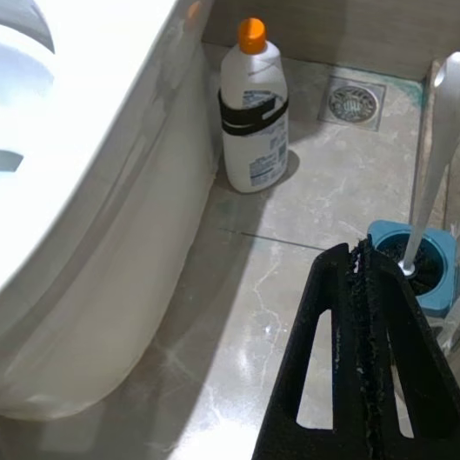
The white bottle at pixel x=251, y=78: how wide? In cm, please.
8.0
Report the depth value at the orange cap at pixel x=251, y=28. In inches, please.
23.9
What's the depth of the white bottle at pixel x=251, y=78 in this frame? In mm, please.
634
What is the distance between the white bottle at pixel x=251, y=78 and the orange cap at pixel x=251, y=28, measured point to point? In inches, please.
2.1
